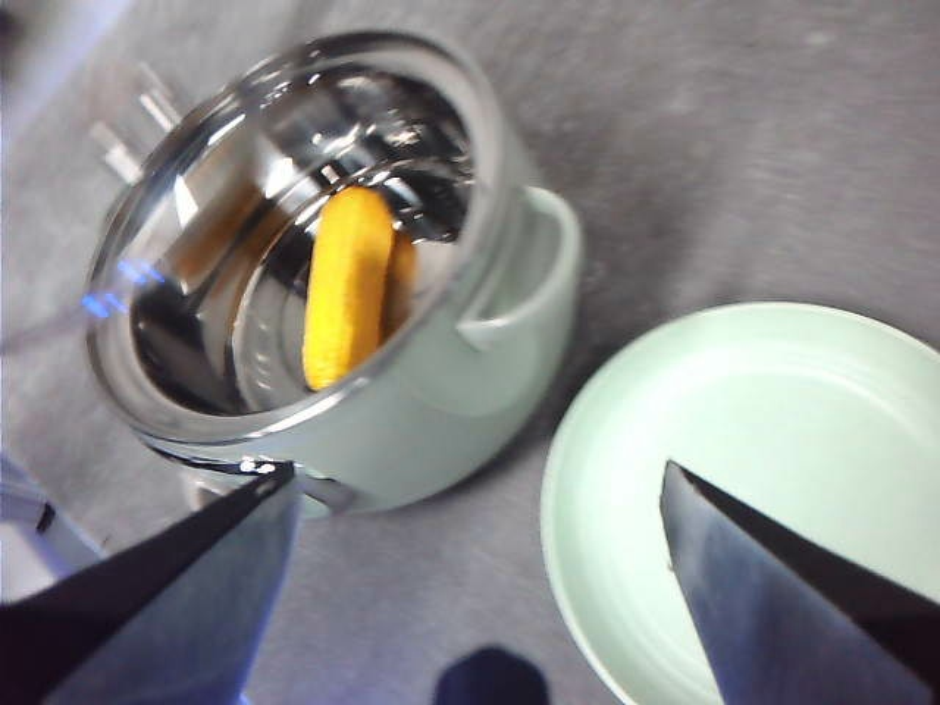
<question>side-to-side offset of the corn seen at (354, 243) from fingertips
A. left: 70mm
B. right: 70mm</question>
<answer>A</answer>
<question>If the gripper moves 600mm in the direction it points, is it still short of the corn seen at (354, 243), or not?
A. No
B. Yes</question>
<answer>A</answer>
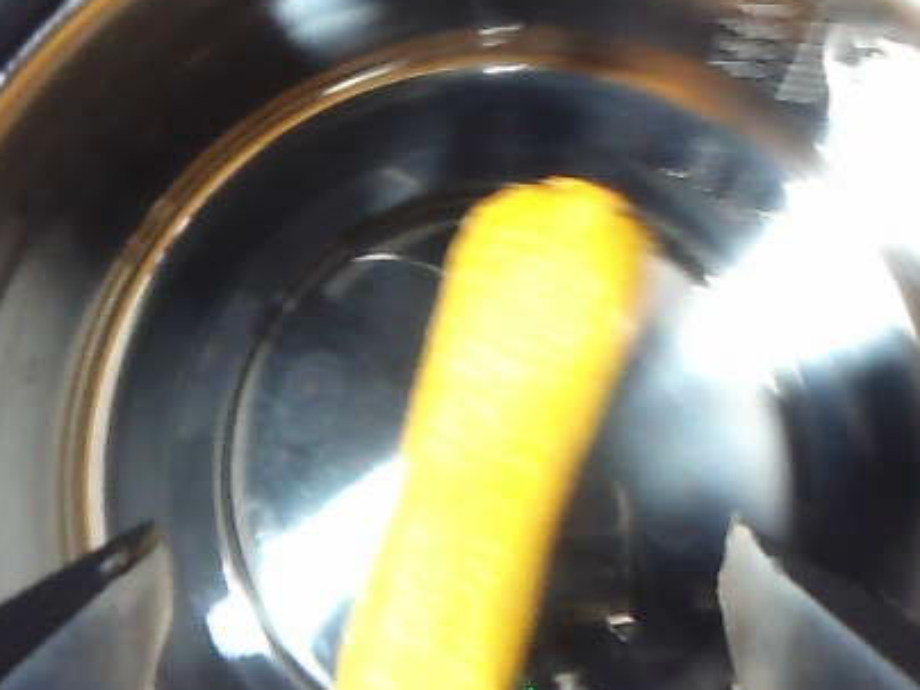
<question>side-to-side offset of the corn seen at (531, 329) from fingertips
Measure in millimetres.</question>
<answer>Right: 17mm</answer>
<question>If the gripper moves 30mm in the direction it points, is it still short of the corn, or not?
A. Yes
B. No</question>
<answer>A</answer>
